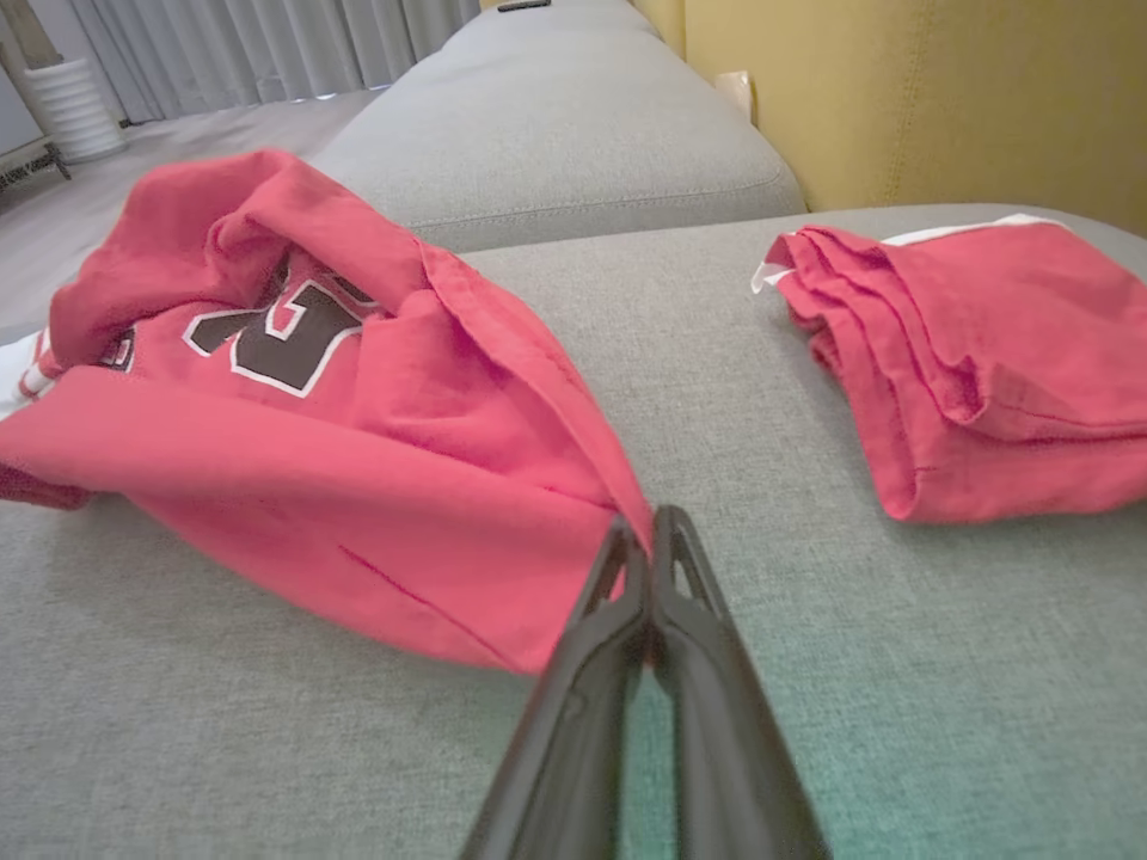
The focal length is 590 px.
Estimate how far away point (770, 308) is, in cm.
26.8
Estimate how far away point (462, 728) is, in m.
0.139
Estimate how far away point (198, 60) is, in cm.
288.3
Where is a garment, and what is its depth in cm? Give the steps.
Pixel: (321, 398)
Edge pixels: (249, 578), (447, 254)
Apparent size = sqrt((447 - 249)^2 + (578 - 254)^2) = 380 px
True size: about 11.3 cm
Depth = focal length * true size / apparent size = 590 * 11.3 / 380 = 17.5 cm
